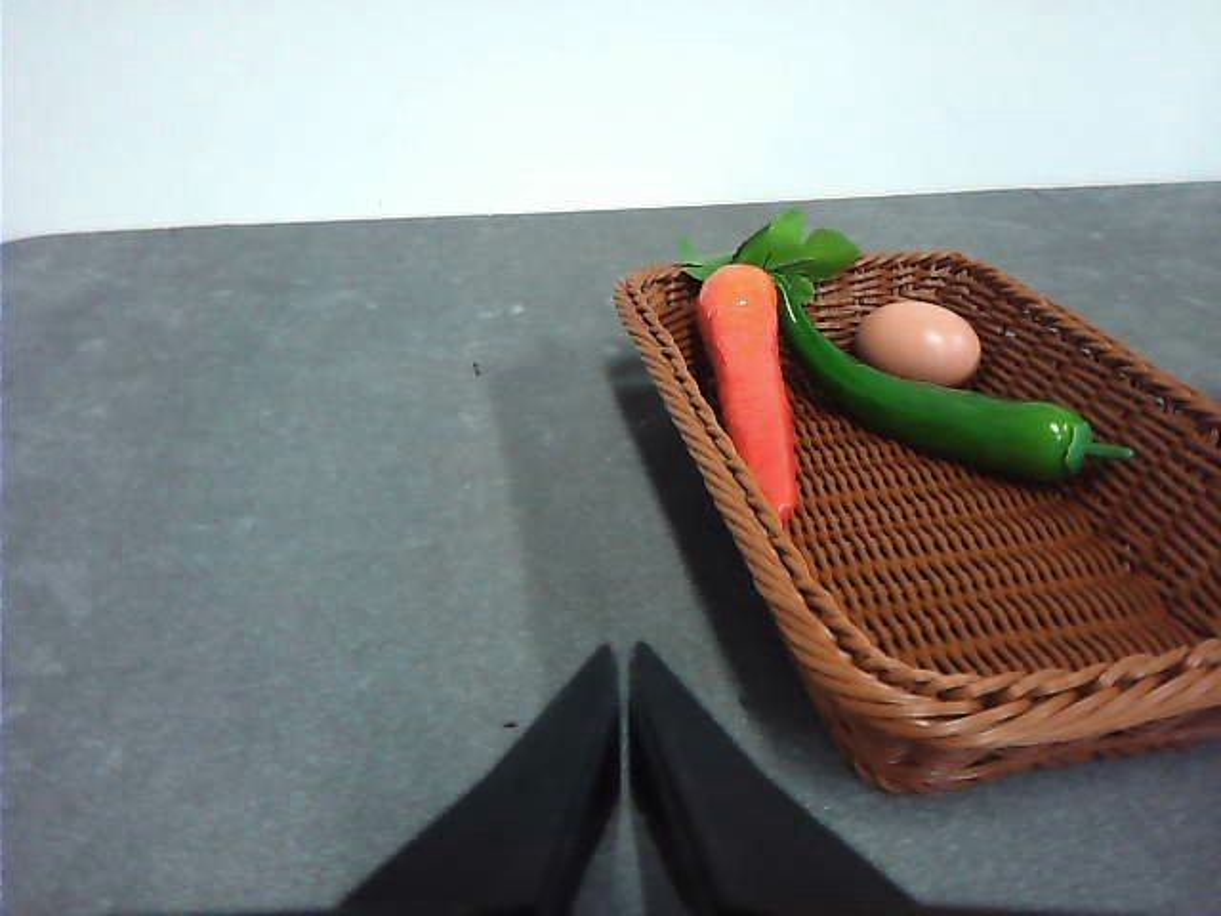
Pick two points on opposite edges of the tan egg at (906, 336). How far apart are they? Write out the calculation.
Physical size ~ 5.7 cm
Edge pixels: (860, 325), (979, 355)
Apparent size = sqrt((979 - 860)**2 + (355 - 325)**2) = 123 px
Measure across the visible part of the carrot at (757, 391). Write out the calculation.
Physical size ~ 2.8 cm
Edge pixels: (720, 396), (785, 388)
Apparent size = sqrt((785 - 720)**2 + (396 - 388)**2) = 65 px
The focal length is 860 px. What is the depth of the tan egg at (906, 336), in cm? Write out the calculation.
Distance = focal length * physical size / apparent size = 860 * 5.7 / 123 = 39.9 cm
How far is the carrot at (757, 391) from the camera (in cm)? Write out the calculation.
Distance = focal length * physical size / apparent size = 860 * 2.8 / 65 = 37.0 cm
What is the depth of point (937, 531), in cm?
33.7
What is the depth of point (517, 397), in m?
0.449
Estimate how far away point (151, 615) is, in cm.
30.8
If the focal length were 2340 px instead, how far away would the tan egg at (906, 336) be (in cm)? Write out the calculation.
Distance = focal length * physical size / apparent size = 2340 * 5.7 / 123 = 108.4 cm
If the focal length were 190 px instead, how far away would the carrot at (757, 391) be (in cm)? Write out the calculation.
Distance = focal length * physical size / apparent size = 190 * 2.8 / 65 = 8.2 cm
